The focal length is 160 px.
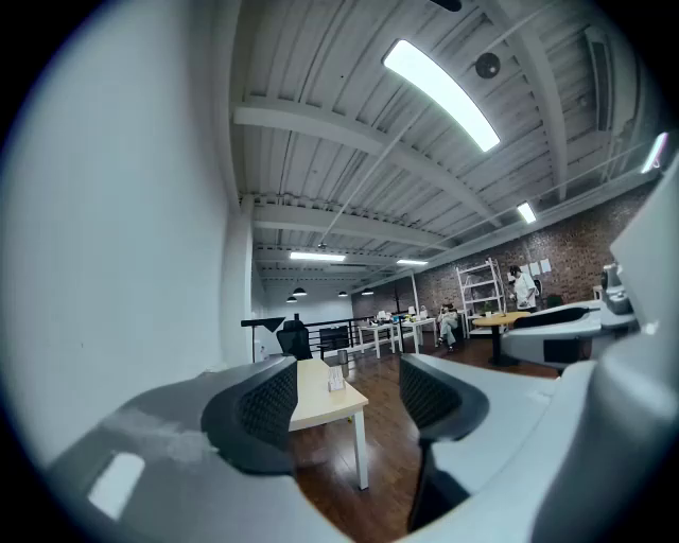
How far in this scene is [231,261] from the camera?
1.713 m

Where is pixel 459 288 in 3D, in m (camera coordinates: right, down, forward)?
(3.533, 0.339, 4.298)

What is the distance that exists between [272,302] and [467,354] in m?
5.344

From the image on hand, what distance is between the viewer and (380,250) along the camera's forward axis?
16.058 ft

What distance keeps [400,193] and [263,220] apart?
2.195 metres

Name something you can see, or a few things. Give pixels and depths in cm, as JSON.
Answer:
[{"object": "card stand", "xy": [334, 379], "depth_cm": 85.8}]

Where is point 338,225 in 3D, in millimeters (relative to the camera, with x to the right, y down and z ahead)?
(-86, -906, 2693)

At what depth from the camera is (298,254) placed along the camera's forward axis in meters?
3.023

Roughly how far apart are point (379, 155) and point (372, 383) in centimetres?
300.7

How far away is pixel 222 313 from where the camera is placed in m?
1.528

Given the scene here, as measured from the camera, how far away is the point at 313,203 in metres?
2.460

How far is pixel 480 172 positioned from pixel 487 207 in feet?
3.351

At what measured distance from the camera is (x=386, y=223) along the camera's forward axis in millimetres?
3202

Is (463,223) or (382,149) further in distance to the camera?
(463,223)

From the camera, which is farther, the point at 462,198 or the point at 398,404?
the point at 462,198

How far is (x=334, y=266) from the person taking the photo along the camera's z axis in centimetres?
483.0

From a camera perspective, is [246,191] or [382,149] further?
[246,191]

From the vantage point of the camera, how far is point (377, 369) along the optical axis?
283.7cm
